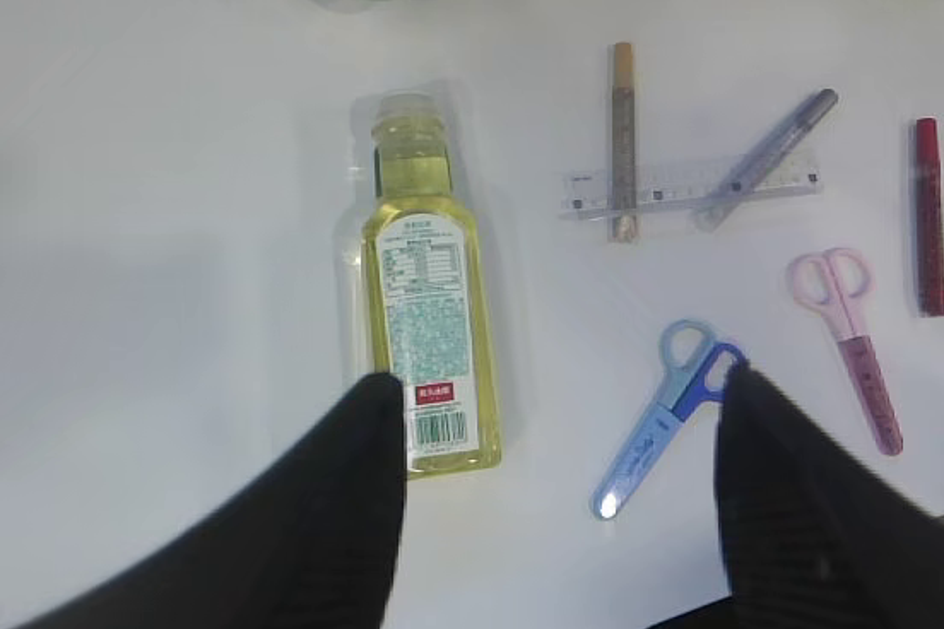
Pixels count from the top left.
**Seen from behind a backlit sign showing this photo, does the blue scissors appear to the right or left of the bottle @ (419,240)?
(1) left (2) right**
(1)

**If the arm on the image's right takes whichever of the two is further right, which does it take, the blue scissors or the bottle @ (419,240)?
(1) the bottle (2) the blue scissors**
(2)

